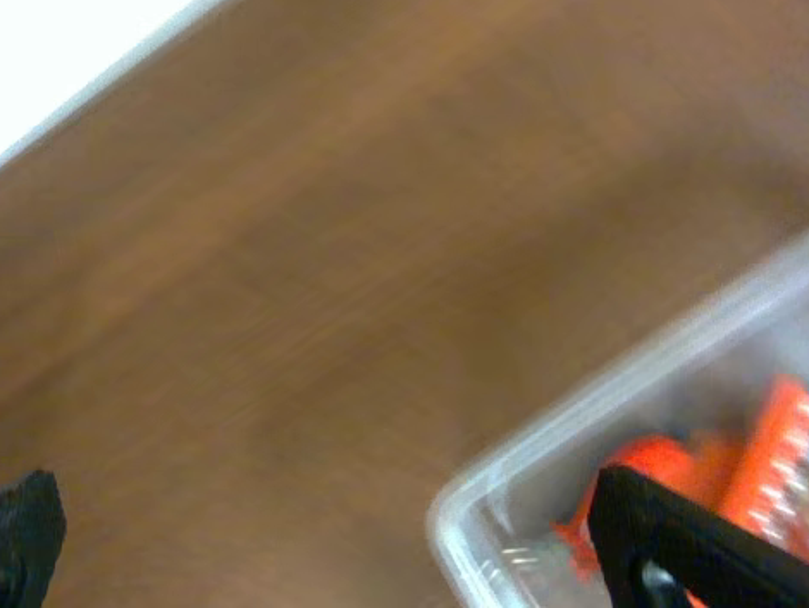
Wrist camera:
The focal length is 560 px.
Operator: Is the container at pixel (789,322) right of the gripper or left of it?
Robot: right
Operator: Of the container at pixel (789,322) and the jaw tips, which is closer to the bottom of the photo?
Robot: the jaw tips
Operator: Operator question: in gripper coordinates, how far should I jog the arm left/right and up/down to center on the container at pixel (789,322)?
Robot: 24.2 centimetres to the right and 6.7 centimetres down
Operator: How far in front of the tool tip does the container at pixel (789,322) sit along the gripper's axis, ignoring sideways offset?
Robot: 18.5 centimetres
